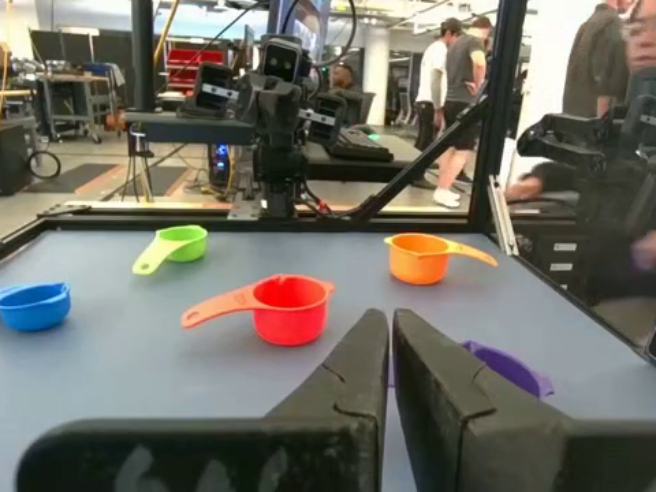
Operator: distance from the point at (137, 209) to the point at (267, 268), in mm?
Robot: 322mm
Operator: Please determine whether the point at (339, 159) is closer to the camera than the point at (648, 451). True or false?
Robot: false
Operator: When you look at this picture and think about how far things are from the camera, which would you say is nearer, the point at (498, 308) or the point at (470, 267)?
Robot: the point at (498, 308)
Operator: Along the viewing direction, how far away is the point at (137, 209), in mm?
Robot: 784mm
Operator: Is the point at (267, 268) less than 500mm from the camera? True or false?
Robot: false
Operator: I want to know how far the point at (90, 153) is from the camera. In mm, please.
Robot: 5255mm
